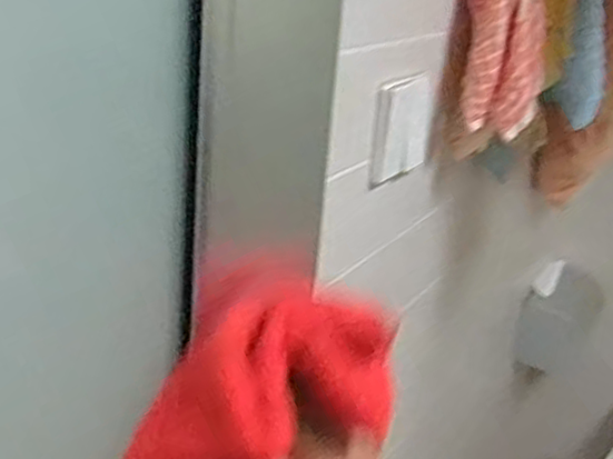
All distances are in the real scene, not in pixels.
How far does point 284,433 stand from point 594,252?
124.2 centimetres

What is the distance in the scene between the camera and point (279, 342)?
362mm

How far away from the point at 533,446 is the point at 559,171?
72.6 cm

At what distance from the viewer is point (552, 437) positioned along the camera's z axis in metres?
1.530

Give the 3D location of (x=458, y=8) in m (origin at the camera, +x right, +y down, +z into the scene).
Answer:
(0.147, -0.213, 0.684)

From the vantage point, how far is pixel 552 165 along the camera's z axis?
3.603ft

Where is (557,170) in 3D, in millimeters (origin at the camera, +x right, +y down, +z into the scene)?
(394, -91, 1105)

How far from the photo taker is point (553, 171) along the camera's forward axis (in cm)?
110.7

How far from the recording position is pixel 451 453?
5.444ft

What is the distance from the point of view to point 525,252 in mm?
1341

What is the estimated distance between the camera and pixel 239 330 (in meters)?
0.358

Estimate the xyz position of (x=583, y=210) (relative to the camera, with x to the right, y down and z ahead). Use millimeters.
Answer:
(554, -37, 1407)

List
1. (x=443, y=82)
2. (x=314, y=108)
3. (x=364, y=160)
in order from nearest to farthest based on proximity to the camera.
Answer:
(x=314, y=108) < (x=364, y=160) < (x=443, y=82)

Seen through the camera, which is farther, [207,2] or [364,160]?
[364,160]

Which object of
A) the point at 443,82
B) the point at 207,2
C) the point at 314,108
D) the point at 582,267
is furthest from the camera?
the point at 582,267

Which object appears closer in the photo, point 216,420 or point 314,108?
point 216,420

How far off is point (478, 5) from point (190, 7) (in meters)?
0.432

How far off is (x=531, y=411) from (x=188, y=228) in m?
1.353

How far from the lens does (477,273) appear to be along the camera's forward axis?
1.423m

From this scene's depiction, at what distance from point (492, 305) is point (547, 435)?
315mm

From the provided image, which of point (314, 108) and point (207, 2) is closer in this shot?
point (207, 2)

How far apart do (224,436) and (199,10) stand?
187 millimetres

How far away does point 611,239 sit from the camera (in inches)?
54.99
